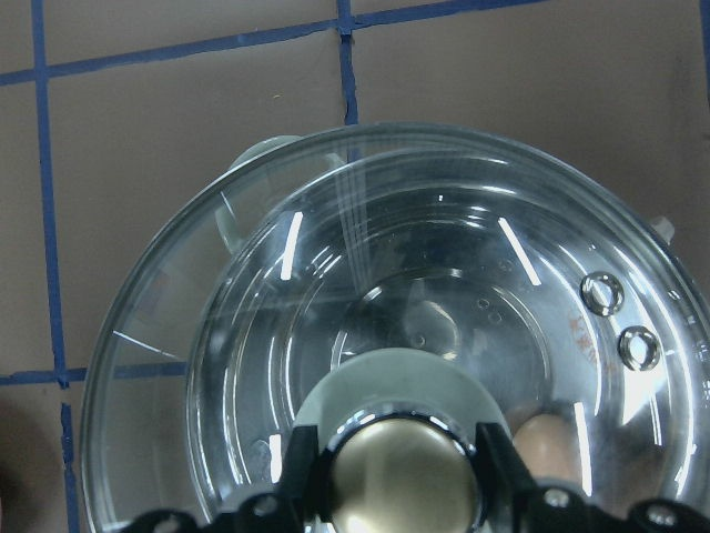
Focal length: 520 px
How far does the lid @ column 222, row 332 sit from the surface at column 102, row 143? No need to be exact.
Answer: 10 inches
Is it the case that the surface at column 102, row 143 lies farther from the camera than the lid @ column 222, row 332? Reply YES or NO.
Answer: YES
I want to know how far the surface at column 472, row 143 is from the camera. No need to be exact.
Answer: 8 inches
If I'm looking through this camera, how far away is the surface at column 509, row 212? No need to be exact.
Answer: 8 inches
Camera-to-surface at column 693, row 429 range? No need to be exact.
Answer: 8 inches
